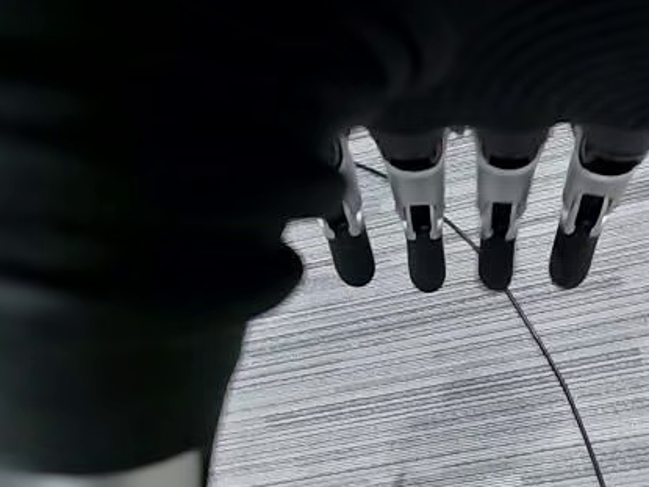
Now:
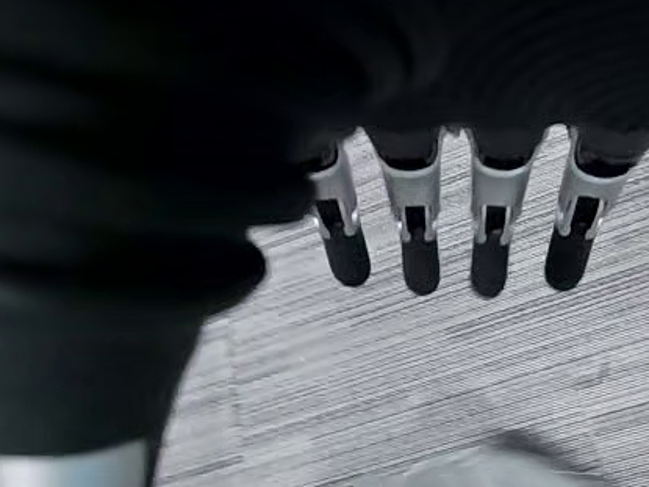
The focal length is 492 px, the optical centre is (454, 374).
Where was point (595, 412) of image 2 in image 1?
out of view
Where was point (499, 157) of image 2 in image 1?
on the gripper
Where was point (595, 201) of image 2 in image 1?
on the gripper
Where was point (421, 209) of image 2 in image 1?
on the gripper
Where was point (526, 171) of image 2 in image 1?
on the gripper
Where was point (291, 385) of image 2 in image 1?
hidden
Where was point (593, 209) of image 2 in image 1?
on the gripper
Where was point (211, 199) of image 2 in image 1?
on the gripper
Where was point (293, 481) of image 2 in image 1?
out of view
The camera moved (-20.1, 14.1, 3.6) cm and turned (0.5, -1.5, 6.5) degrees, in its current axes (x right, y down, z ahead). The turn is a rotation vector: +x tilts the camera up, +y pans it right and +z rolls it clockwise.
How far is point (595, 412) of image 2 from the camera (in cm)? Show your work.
In image 1: out of view, so can't triangulate
Depth ≈ 54.5 cm
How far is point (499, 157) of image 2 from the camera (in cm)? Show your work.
In image 1: it moves with the camera, so can't triangulate
Depth ≈ 12.3 cm
